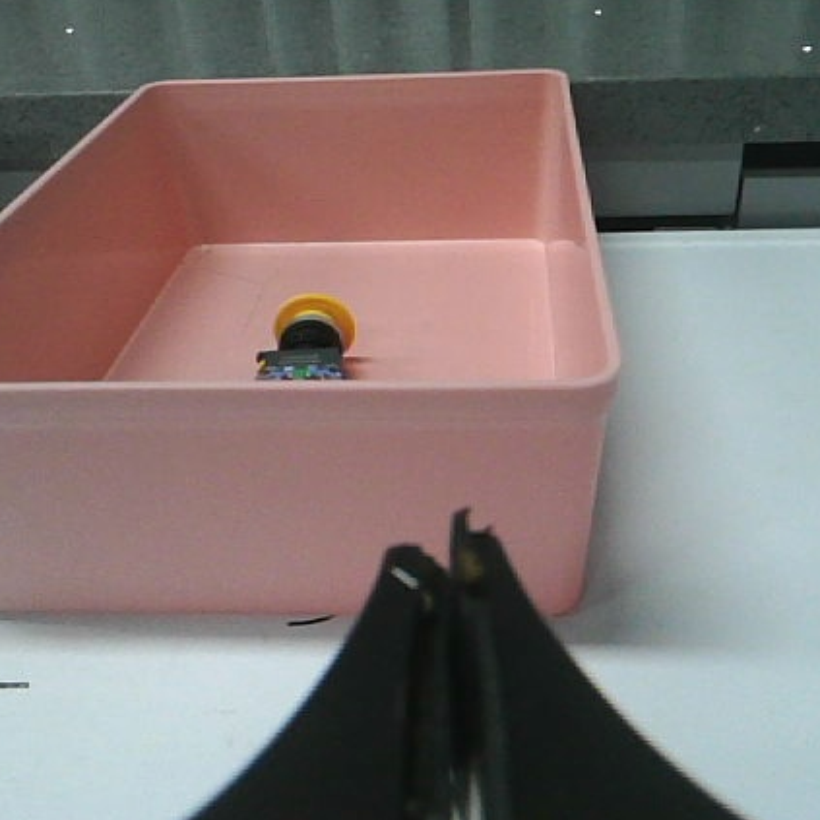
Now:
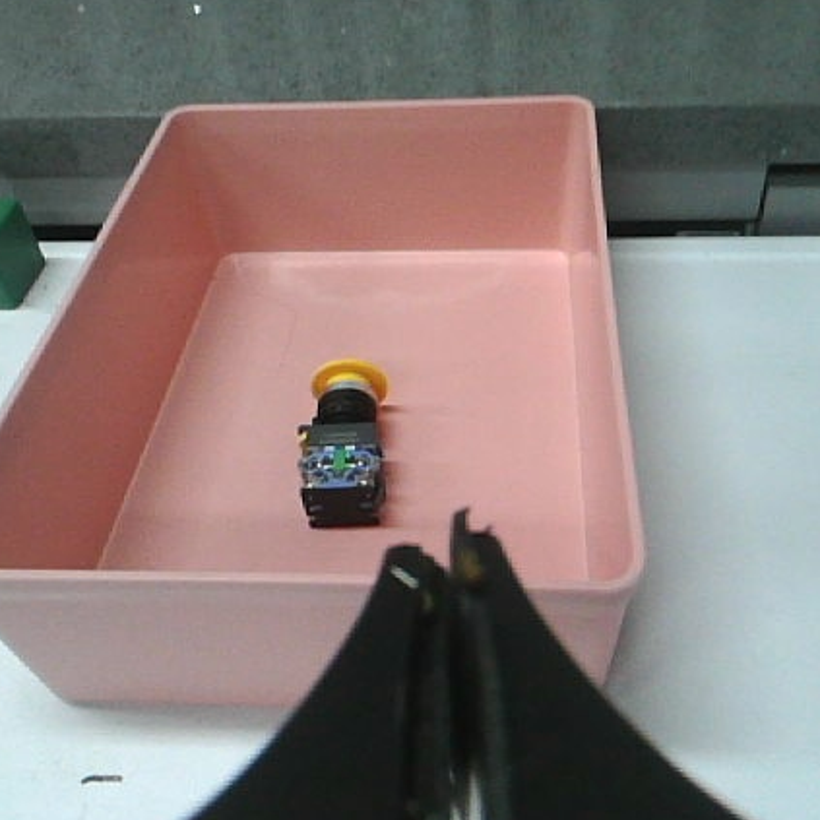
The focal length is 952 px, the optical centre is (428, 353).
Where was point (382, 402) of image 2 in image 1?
[350, 349]
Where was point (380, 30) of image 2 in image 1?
[360, 40]
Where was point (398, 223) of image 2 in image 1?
[372, 206]
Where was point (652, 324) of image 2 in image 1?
[632, 293]
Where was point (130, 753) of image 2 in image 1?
[42, 661]
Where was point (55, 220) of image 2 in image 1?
hidden
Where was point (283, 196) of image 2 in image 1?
[256, 176]
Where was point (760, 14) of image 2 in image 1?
[729, 25]
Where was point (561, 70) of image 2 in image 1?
[535, 61]
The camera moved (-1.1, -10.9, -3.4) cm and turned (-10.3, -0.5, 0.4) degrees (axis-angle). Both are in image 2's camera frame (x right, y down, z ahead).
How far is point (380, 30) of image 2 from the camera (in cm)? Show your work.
Same point in image 1: (360, 40)
Lens distortion: small
Corrected for the turn = (360, 40) rotated by (10.3, 0.5, -0.4) degrees = (360, -163)
Shift in y = -163 - 30 = -193 px
Pixels from centre = -163 - 353 = -516 px
Depth = (focal length · move down - pixels from centre · move ahead) / shift = (952 · (-10.9) - (-516) · (-3.4)) / (-193) = (-10376.8 - 1754.4) / (-193) = -12131.2 / (-193) = 62.9 cm
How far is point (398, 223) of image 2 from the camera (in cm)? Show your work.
Same point in image 1: (372, 206)
Lens distortion: small
Corrected for the turn = (372, 206) rotated by (10.3, 0.5, -0.4) degrees = (376, 24)
Shift in y = 24 - 223 = -199 px
Pixels from centre = 24 - 353 = -329 px
Depth = (focal length · move down - pixels from centre · move ahead) / shift = (952 · (-10.9) - (-329) · (-3.4)) / (-199) = (-10376.8 - 1118.6) / (-199) = -11495.4 / (-199) = 57.8 cm
